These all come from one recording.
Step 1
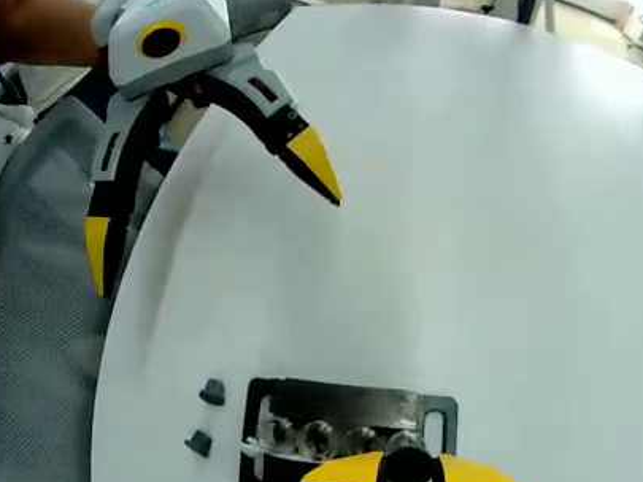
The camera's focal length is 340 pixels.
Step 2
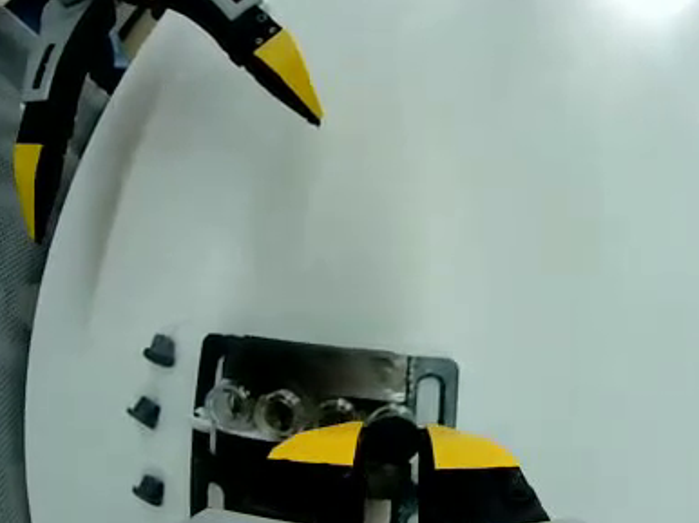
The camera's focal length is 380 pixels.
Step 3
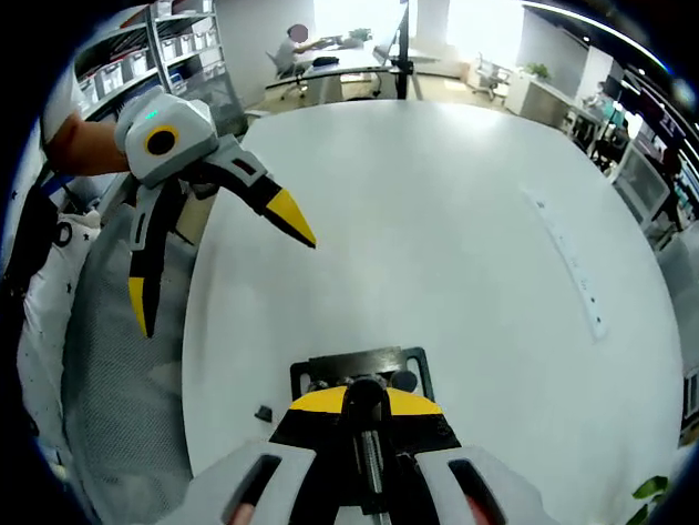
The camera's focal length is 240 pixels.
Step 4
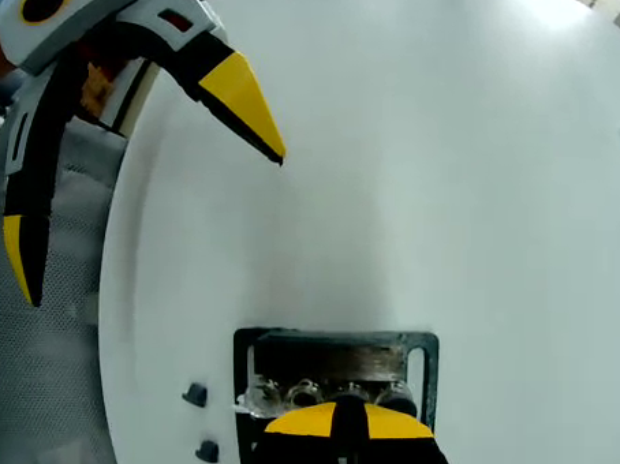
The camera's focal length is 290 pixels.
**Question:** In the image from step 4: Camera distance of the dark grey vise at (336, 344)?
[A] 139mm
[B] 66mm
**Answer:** [A] 139mm

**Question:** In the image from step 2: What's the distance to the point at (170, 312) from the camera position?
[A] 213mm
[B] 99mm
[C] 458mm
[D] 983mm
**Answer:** [A] 213mm

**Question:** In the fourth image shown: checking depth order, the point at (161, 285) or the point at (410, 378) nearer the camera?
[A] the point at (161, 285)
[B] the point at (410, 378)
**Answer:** [B] the point at (410, 378)

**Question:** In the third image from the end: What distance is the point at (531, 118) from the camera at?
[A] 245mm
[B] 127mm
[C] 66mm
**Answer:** [A] 245mm

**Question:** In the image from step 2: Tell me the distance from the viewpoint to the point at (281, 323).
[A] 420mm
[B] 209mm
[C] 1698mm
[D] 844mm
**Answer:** [B] 209mm

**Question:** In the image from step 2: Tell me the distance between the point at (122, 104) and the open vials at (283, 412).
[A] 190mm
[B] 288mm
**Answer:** [B] 288mm

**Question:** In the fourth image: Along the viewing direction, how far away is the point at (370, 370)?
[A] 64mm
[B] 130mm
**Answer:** [B] 130mm

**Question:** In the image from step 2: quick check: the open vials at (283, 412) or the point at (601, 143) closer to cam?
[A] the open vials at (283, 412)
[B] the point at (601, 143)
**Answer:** [A] the open vials at (283, 412)

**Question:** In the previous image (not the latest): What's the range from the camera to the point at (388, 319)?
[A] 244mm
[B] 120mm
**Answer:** [A] 244mm

